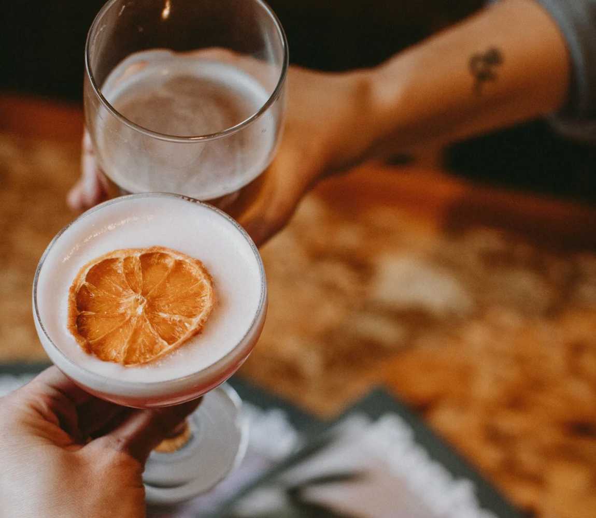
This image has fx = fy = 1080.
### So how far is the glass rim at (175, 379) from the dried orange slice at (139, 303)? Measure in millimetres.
35 mm

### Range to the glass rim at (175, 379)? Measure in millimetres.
404 mm

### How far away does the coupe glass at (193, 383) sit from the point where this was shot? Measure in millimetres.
408 mm

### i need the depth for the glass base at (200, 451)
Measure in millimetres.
576 mm

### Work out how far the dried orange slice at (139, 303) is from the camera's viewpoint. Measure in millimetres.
419 mm

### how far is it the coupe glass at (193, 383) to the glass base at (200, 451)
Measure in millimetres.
177 mm

